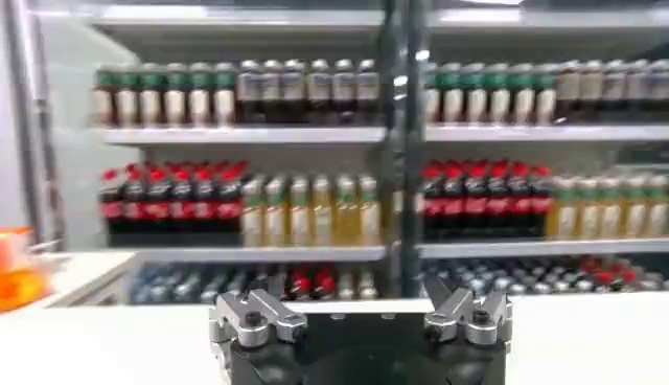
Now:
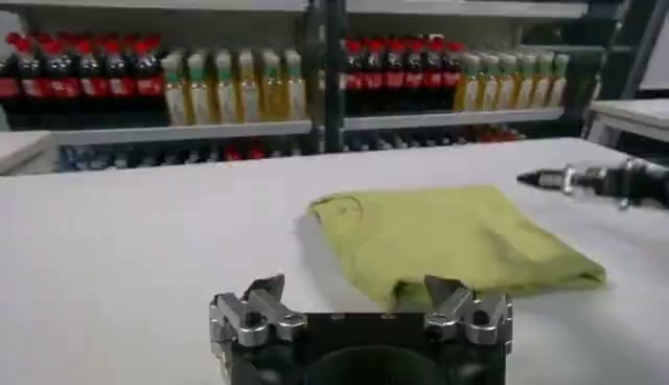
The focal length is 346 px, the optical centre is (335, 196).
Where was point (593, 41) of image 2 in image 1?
out of view
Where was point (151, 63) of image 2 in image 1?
[234, 188]
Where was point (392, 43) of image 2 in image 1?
[472, 168]
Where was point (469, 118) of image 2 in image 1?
[567, 248]
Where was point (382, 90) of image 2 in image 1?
[461, 216]
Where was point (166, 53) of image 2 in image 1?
[249, 179]
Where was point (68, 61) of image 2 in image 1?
[166, 186]
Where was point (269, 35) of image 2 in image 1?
[344, 162]
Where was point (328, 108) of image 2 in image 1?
[404, 233]
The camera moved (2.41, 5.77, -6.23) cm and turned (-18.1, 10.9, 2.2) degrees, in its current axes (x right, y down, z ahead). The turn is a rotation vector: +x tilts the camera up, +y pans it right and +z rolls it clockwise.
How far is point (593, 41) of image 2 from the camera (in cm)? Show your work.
In image 1: out of view, so can't triangulate
Depth ≈ 120.6 cm
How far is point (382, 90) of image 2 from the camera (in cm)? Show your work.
In image 1: (461, 216)
Lens distortion: small
Corrected for the turn = (461, 216) rotated by (18.1, -10.9, -2.2) degrees = (391, 102)
Shift in y = 102 - 90 = 12 px
Pixels from centre = 102 - 196 = -94 px
Depth = (focal length × move down - pixels from centre × move ahead) / shift = (346 × 5.77 - (-94) × (-6.23)) / 12 = (1996.42 - 585.62) / 12 = 1410.8 / 12 = 117.6 cm
